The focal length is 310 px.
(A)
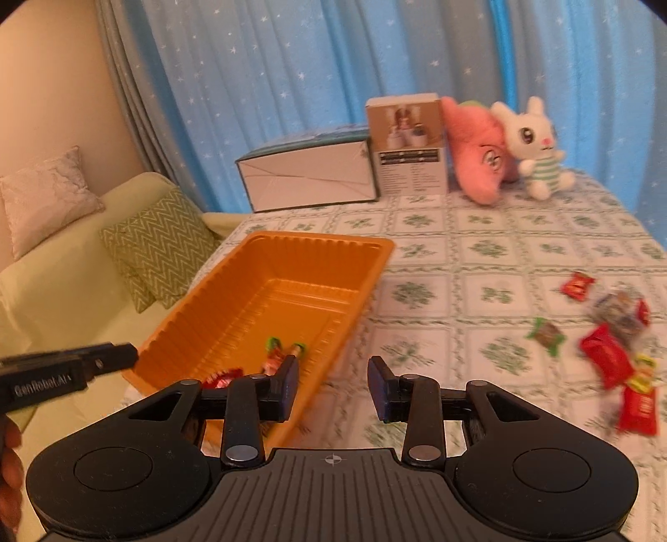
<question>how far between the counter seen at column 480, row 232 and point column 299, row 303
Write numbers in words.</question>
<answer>Eleven inches.</answer>
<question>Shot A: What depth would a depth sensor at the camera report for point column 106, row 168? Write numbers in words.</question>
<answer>Forty-five inches.</answer>
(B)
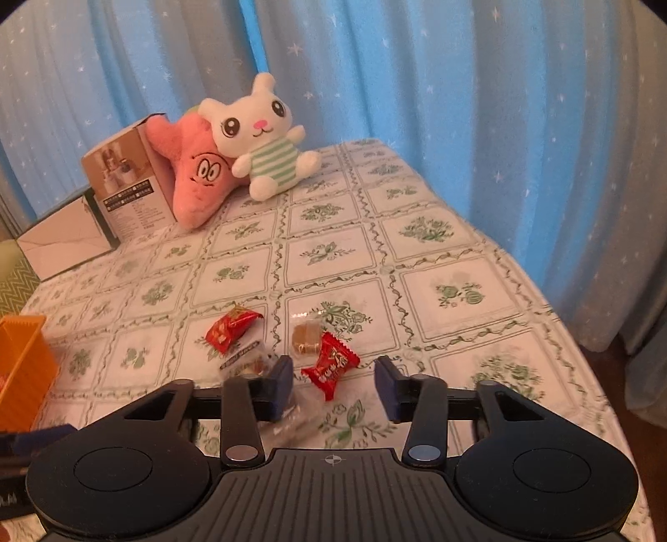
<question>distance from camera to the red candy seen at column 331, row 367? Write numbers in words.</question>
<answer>Eight inches.</answer>
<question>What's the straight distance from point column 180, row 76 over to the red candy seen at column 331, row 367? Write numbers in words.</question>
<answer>Twenty-nine inches.</answer>
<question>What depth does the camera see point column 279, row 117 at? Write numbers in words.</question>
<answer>Fifteen inches.</answer>
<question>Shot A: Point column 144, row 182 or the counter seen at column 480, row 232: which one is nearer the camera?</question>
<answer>The counter seen at column 480, row 232.</answer>
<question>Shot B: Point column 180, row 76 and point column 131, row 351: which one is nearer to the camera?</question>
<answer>Point column 131, row 351.</answer>
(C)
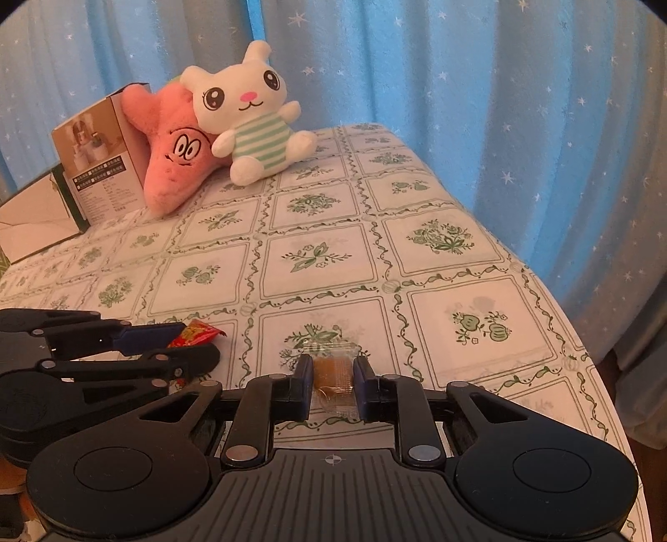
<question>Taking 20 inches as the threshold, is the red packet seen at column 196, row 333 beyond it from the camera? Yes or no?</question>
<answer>No.</answer>
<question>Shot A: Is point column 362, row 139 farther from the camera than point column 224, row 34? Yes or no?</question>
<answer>No.</answer>
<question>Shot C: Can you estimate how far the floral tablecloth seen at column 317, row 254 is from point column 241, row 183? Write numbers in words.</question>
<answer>Six inches.</answer>
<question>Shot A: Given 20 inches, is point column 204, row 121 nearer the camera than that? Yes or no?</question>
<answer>No.</answer>
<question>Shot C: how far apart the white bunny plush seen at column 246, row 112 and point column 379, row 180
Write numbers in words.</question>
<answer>Seven inches.</answer>
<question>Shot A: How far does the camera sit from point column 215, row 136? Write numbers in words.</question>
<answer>Forty-three inches.</answer>
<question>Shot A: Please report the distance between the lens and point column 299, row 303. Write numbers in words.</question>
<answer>Fifteen inches.</answer>
